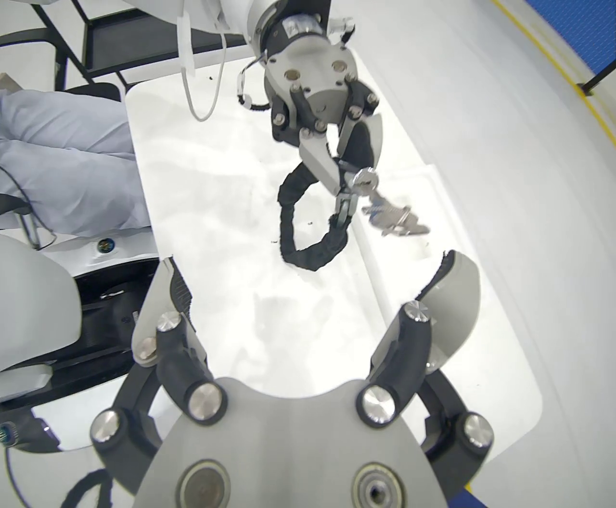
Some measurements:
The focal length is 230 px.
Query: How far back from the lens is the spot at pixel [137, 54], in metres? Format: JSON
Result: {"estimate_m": 0.763}
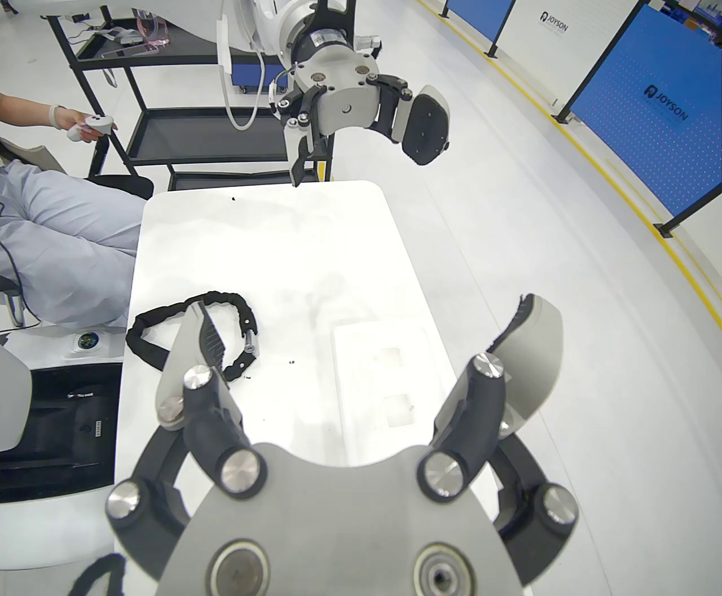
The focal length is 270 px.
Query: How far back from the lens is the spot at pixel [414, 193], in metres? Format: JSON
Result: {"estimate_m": 1.634}
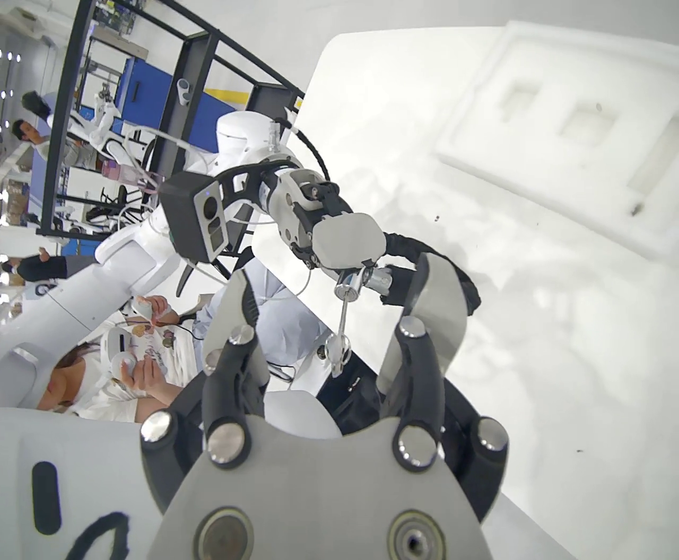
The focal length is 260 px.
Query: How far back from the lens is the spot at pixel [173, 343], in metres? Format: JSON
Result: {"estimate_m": 0.807}
